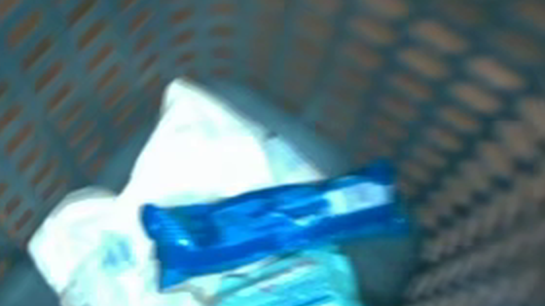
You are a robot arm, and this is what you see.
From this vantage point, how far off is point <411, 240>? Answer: Approx. 19 in.
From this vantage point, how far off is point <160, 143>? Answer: Approx. 18 in.
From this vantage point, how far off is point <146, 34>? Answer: Approx. 16 in.
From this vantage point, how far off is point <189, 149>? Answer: Approx. 18 in.
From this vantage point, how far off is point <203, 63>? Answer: Approx. 19 in.
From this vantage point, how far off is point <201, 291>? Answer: Approx. 17 in.
